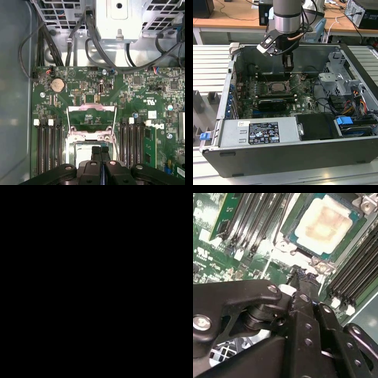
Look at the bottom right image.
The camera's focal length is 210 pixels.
From the camera, how far is the cpu @ (329, 219)? Answer in a sentence. Answer: Seen from the camera, the cpu @ (329, 219) lies at a depth of 191 mm.
How wide must the gripper open to fit around the cpu @ (329, 219)? Answer in a sentence. Answer: Side to side, the width of the cpu @ (329, 219) is about 43 mm.
